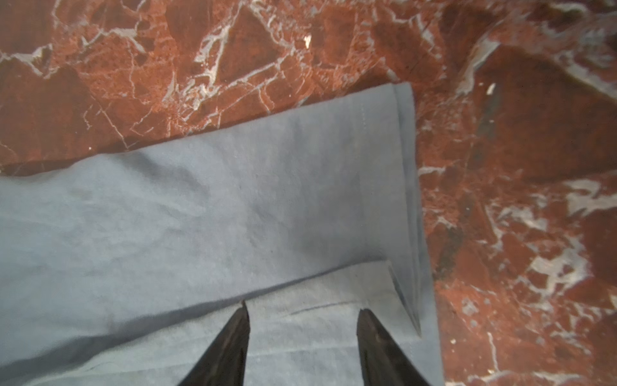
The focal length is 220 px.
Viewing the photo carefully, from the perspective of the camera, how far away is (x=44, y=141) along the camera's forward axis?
0.528 ft

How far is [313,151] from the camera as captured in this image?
0.412ft

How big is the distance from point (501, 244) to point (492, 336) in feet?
0.156

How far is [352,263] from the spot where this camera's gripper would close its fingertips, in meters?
0.048

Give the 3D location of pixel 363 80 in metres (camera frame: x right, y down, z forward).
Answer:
(0.036, -0.061, 0.124)

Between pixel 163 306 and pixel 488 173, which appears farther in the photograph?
pixel 163 306

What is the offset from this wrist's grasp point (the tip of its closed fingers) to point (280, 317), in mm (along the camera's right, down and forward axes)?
(-11, 20, 39)

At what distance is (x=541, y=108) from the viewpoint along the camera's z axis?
0.111 metres

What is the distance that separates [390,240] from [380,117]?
0.065 metres

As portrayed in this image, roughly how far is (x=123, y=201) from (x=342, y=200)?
142mm

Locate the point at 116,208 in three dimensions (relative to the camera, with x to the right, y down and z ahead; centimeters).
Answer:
(-12.3, 0.9, 14.5)

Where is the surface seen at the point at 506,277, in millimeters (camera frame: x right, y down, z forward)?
(110, 41, 116)

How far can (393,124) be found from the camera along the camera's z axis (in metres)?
0.119

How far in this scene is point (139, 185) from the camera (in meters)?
0.139

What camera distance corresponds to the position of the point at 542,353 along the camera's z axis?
4.50 inches

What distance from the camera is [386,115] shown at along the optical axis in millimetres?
119

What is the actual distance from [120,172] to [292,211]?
4.44 inches

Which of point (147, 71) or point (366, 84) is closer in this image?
point (366, 84)

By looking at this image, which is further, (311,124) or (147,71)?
(147,71)

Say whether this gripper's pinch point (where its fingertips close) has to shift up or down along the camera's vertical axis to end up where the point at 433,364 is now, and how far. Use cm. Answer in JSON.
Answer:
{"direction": "down", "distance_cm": 4.0}

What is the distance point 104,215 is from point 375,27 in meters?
0.203

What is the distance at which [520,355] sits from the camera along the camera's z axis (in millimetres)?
116

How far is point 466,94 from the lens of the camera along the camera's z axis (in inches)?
4.57

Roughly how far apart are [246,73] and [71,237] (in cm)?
15.9

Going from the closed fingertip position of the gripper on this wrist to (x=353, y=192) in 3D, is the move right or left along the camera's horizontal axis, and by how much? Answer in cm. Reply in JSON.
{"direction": "right", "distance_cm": 3.2}
